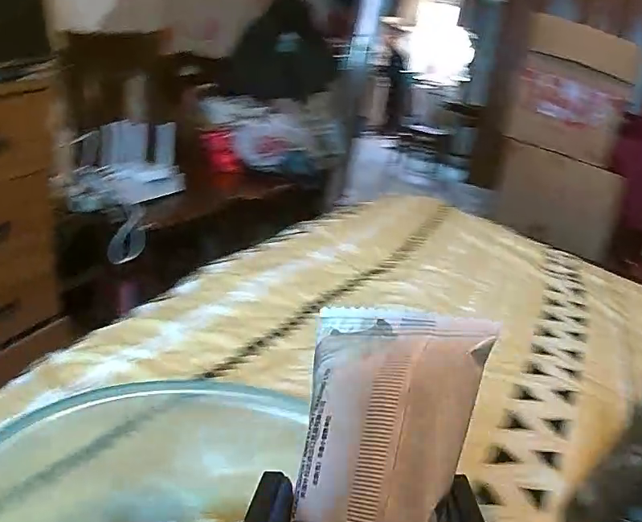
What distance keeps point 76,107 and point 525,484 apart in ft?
4.87

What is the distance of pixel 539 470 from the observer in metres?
0.47

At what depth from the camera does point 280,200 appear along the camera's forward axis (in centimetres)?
178.7

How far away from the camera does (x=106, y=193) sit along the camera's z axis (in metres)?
1.20

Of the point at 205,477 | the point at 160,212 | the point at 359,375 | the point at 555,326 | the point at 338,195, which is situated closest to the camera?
the point at 359,375

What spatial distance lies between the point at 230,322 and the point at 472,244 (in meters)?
0.68

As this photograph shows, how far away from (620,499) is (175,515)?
0.38 meters

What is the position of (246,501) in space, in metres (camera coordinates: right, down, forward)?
(-0.067, 0.198, 0.377)

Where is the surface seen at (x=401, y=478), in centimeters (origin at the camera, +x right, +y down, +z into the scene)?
(1.6, 4.5, 9.5)

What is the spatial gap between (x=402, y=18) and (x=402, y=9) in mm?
125

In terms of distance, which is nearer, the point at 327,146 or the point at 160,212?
the point at 160,212

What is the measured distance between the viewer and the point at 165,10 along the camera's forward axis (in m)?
1.56

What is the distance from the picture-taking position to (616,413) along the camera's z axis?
1.946 ft

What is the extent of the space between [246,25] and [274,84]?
346 mm

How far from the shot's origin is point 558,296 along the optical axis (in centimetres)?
93.0

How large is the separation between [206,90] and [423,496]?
1.96 m

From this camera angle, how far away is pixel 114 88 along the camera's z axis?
4.751 ft

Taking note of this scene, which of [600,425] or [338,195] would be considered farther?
[338,195]

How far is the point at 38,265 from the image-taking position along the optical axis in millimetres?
1028

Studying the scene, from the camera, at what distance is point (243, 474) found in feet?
1.32

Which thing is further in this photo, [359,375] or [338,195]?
[338,195]

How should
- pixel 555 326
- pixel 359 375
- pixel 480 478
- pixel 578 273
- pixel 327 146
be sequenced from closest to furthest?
pixel 359 375
pixel 480 478
pixel 555 326
pixel 578 273
pixel 327 146

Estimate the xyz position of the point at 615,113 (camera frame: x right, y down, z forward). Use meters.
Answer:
(0.997, -0.573, 1.468)
